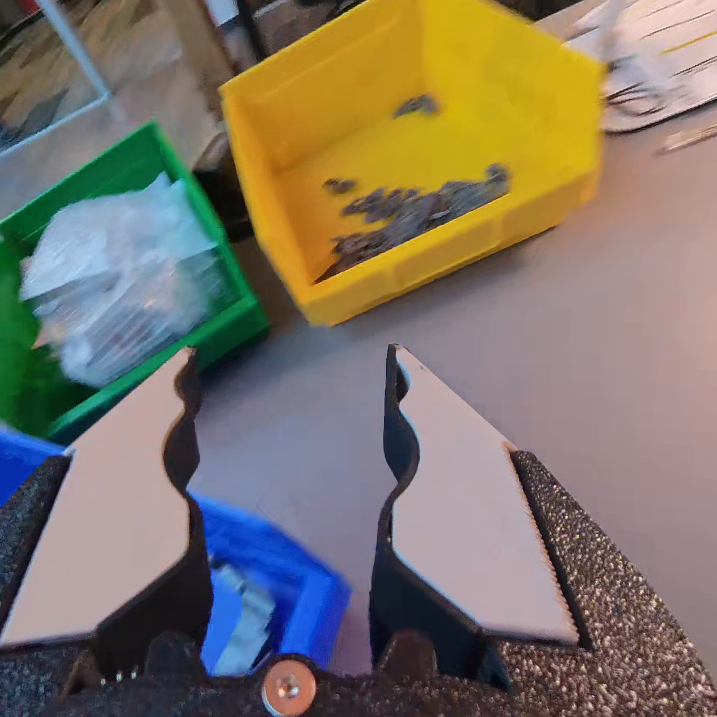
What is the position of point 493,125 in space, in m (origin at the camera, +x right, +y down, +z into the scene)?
(0.103, -0.187, 0.415)

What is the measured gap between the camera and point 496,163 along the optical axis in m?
0.431

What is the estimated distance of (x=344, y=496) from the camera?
28.2 centimetres

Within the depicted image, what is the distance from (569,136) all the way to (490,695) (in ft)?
1.133

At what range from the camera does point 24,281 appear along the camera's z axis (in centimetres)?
41.5

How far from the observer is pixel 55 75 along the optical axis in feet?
13.510

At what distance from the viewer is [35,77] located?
169.72 inches

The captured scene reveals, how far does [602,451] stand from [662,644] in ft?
0.716

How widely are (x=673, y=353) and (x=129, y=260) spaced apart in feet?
1.327

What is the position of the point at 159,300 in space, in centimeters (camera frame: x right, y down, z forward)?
(-13.6, -3.7, 29.4)

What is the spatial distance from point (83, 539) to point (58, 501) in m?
0.012

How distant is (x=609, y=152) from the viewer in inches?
15.86

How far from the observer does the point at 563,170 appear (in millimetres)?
326

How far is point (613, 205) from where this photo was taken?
0.368 metres

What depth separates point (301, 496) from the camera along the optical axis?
0.953 feet

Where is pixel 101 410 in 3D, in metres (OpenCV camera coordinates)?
(-0.202, 0.042, 0.326)
